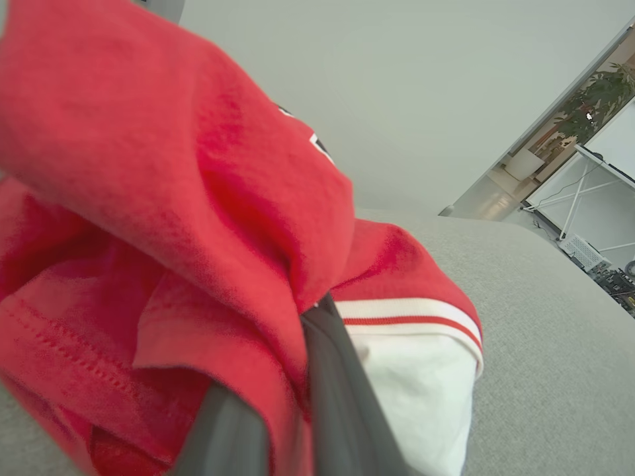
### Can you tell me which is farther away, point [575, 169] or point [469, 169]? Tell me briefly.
Point [575, 169] is the more distant one.

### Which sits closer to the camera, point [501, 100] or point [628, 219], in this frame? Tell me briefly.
Point [501, 100] is closer.

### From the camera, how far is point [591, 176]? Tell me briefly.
Roughly 3069 mm.

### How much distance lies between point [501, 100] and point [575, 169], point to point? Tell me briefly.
About 3091 mm.

